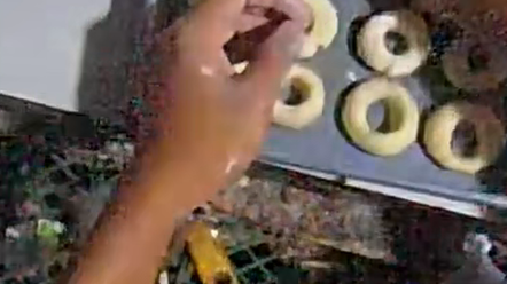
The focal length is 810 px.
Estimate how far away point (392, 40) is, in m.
0.523
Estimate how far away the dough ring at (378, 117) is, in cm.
53.0
